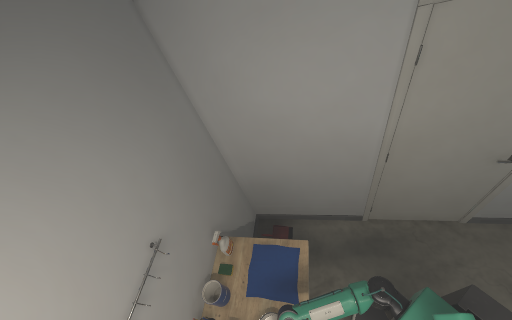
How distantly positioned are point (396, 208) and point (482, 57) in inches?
57.74

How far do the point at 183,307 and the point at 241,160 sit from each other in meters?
1.04

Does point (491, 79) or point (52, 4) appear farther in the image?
point (491, 79)

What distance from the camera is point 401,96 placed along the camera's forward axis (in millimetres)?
1144

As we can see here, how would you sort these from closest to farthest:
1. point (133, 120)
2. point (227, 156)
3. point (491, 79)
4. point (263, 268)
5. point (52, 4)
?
point (52, 4)
point (133, 120)
point (491, 79)
point (263, 268)
point (227, 156)

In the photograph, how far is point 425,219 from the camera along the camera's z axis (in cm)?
215.8

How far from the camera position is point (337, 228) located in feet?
7.70

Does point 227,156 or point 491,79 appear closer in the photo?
point 491,79

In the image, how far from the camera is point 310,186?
6.442 feet

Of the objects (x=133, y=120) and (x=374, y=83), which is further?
(x=374, y=83)

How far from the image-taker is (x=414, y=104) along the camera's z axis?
118.8 centimetres

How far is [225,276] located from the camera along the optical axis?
1466 mm

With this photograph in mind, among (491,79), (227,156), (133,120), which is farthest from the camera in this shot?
(227,156)

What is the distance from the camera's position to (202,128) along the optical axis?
4.914 feet

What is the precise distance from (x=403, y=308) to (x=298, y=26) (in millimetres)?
1214

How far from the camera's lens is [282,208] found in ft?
7.82

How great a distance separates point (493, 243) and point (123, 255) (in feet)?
9.33

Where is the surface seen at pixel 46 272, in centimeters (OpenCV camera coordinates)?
(-59.3, 31.8, 62.1)

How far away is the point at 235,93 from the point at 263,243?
1.02 metres

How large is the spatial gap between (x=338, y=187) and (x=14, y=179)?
6.280 ft

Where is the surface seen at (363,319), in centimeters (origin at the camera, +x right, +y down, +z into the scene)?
(80.0, 118.7, 163.3)

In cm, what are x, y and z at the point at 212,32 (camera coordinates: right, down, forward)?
(-20.4, -59.9, 103.1)

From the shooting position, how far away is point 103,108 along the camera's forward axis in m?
0.81
